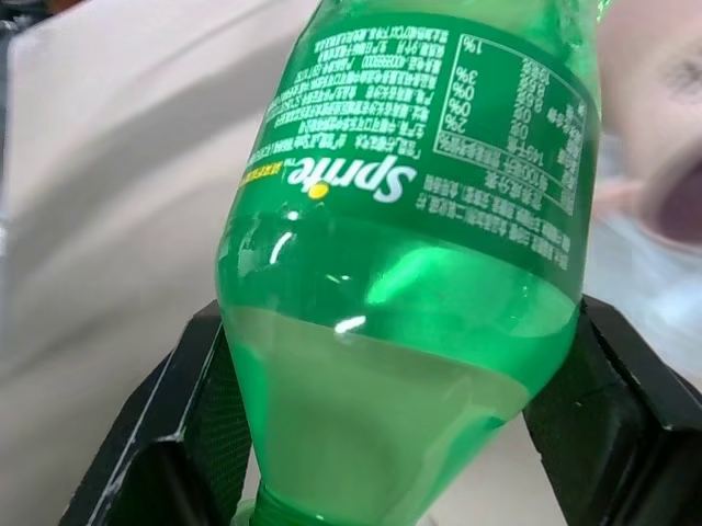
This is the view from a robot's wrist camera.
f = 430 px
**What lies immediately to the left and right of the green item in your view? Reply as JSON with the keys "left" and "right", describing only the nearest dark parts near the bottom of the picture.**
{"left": "black gripper finger", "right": "black gripper finger"}

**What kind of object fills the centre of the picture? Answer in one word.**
Bottle

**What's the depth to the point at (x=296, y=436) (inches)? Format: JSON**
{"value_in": 2.4}

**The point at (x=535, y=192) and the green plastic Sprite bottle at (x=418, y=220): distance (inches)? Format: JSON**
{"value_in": 0.7}

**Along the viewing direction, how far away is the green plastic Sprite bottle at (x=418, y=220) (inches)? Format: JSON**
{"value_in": 2.1}

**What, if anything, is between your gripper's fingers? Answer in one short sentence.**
A green plastic Sprite bottle is between the gripper's fingers.

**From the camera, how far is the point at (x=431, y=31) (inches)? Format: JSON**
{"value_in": 2.4}

